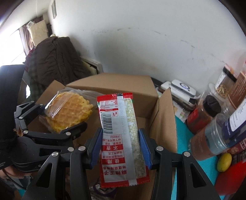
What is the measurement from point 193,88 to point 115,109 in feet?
0.990

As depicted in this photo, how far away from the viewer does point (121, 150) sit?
102mm

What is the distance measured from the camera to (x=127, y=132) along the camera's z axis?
115 mm

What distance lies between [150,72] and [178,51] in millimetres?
170

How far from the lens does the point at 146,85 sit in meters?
0.246

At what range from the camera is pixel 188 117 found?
8.91 inches

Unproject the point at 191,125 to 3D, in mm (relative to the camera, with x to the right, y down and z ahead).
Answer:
(196, 59, 206)

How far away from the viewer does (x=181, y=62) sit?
25.6 centimetres

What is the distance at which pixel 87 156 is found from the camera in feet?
0.226

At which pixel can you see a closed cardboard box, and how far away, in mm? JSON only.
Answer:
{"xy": [117, 86], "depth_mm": 212}

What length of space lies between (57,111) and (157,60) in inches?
14.46

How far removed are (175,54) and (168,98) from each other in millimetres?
232

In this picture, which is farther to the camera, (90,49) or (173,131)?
(90,49)

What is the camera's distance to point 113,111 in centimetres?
13.2

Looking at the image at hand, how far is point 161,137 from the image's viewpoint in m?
0.122

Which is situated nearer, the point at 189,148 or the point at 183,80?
the point at 189,148

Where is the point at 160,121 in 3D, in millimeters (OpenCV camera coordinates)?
(64, 27, 143)

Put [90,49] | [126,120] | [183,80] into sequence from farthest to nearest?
[90,49] → [183,80] → [126,120]
